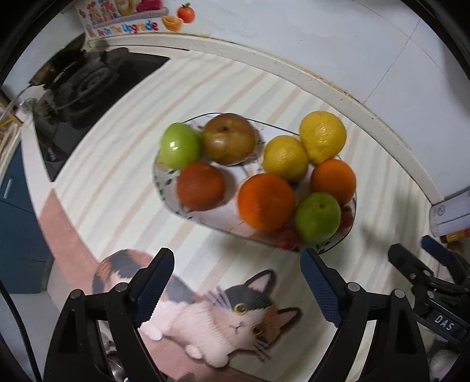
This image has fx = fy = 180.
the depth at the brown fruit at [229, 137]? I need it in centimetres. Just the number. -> 18.8
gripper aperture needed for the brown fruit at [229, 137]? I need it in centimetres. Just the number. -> 6.2
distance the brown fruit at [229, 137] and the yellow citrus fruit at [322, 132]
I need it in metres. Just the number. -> 0.106
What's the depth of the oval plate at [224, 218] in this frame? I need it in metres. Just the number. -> 0.211
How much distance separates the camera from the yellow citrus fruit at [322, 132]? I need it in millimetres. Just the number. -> 177
